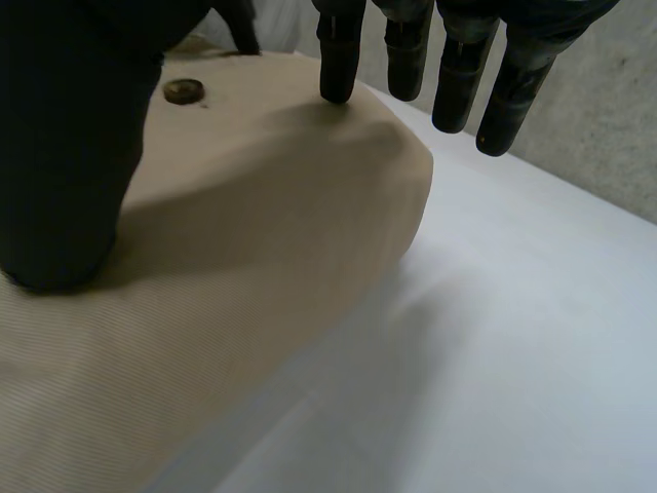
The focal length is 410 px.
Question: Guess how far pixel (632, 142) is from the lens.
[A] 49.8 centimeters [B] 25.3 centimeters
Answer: [A] 49.8 centimeters

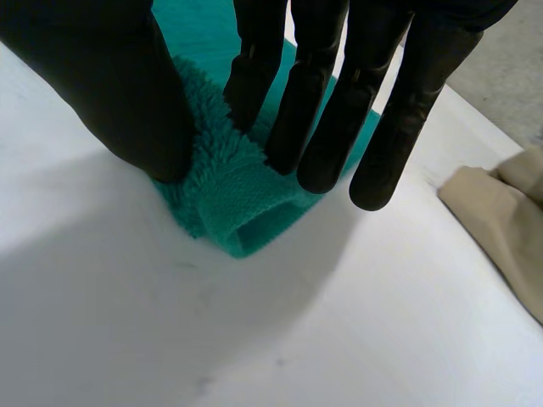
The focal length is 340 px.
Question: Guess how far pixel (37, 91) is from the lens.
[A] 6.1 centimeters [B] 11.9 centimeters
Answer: [B] 11.9 centimeters

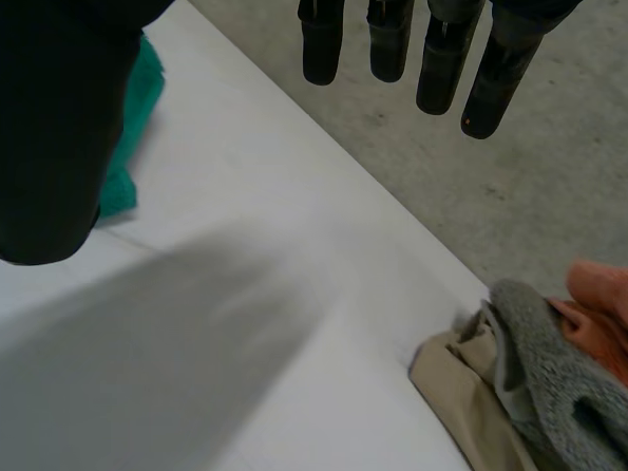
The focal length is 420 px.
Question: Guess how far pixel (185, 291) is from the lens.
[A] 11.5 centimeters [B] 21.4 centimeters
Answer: [B] 21.4 centimeters

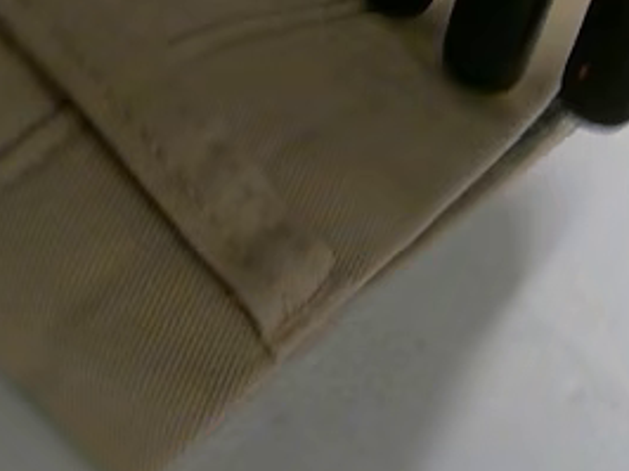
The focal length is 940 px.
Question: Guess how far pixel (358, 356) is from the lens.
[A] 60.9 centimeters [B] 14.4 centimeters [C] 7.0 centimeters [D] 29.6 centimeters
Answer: [B] 14.4 centimeters

